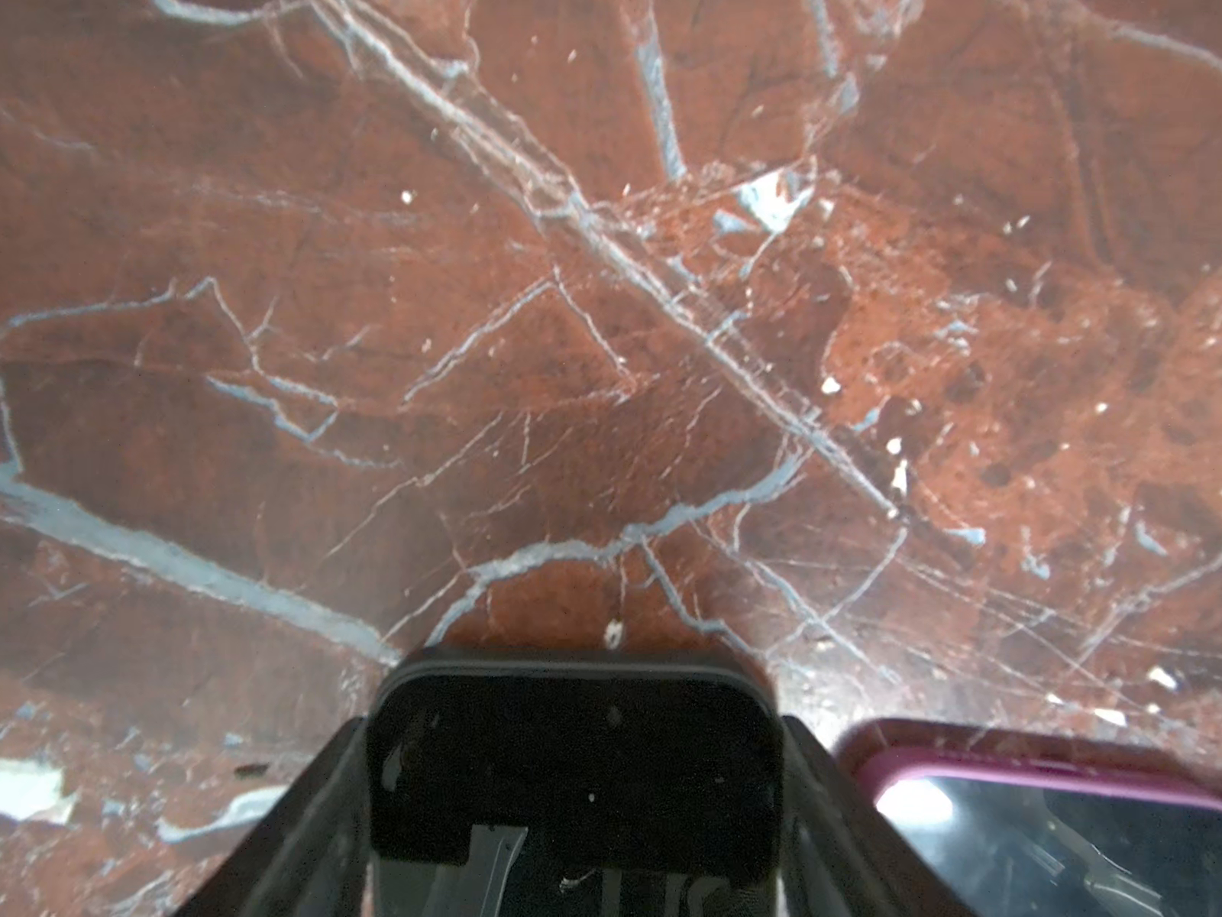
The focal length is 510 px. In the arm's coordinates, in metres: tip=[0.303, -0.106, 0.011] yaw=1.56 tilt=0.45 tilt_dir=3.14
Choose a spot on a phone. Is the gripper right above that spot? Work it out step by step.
Phone: at (1042, 838)
Spot straight below the gripper: (579, 746)
Gap right in the image ≈ 0.082 m
Gap up in the image ≈ -0.014 m
Image right, in the arm's axes = (cos(yaw), sin(yaw)) = (cos(1.56), sin(1.56)) = (0.011, 1.000)
Image up, in the arm's axes = (-sin(yaw), cos(yaw)) = (-1.000, 0.011)
Move = gap right × image right + gap up × image up = 0.082 × (0.011, 1.000) + (-0.014) × (-1.000, 0.011) = (0.015, 0.082) m
Goal = tip + move = (0.303, -0.106) + (0.015, 0.082) = (0.318, -0.024) m
Length of the move = √(0.015² + 0.082²) = 0.083 m
Lined up (within 0.02 m)? 0.083 ≥ 0.02, so no
